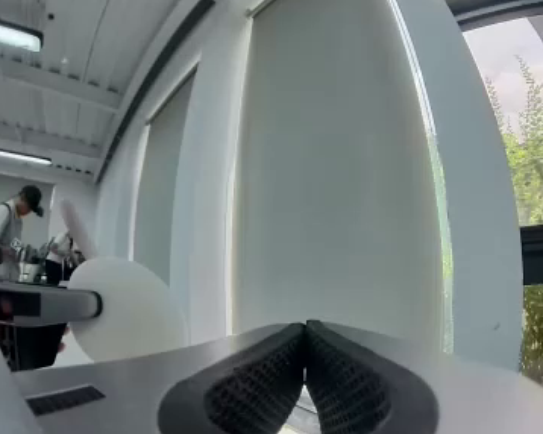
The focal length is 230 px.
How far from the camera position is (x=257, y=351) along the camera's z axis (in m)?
0.076

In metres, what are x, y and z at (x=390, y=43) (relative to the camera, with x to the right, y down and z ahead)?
(0.367, -0.561, 0.562)

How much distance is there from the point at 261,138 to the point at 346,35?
0.531 metres

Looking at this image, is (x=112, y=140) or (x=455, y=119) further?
(x=112, y=140)

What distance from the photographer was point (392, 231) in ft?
1.735

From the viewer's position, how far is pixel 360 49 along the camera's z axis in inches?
25.19

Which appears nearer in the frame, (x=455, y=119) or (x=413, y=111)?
(x=455, y=119)

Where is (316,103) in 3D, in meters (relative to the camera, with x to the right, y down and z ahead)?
(0.153, -0.404, 0.753)

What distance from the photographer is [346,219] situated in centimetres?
62.8

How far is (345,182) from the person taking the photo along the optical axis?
2.110 feet

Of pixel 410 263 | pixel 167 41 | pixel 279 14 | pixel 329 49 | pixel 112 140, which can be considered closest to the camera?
pixel 410 263

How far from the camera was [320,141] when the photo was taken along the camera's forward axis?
2.371 feet

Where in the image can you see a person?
(11, 223)

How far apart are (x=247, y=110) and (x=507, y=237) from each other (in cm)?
108.8

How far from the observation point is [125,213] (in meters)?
2.403

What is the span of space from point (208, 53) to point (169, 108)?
982mm

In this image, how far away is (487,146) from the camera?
0.237 meters

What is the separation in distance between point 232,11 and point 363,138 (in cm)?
126.7
